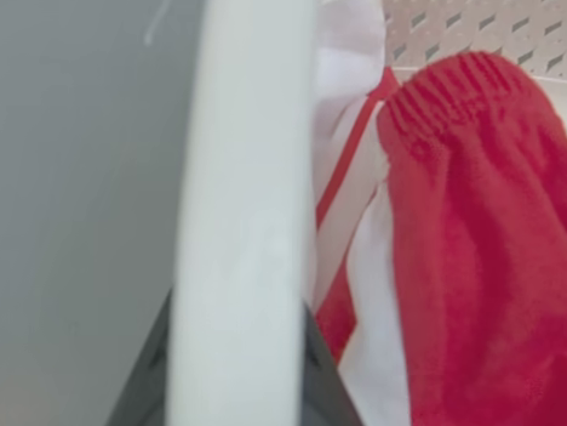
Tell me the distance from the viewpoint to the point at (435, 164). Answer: 14.8 centimeters
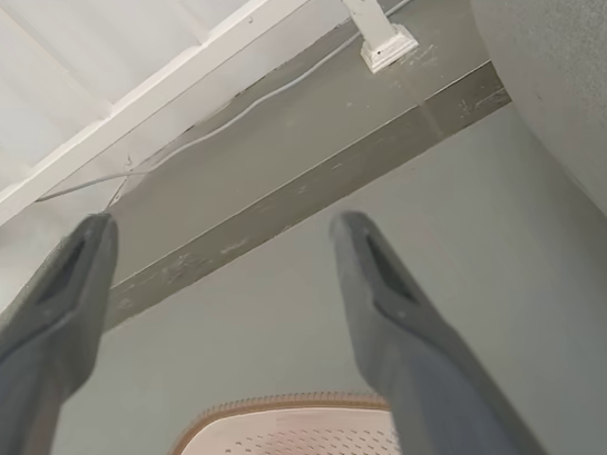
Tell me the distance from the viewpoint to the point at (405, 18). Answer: 86.4 centimeters
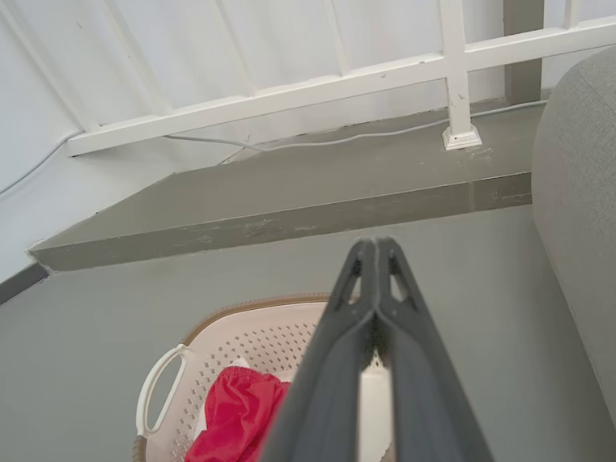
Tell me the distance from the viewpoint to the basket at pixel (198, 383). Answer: 52.1 centimeters
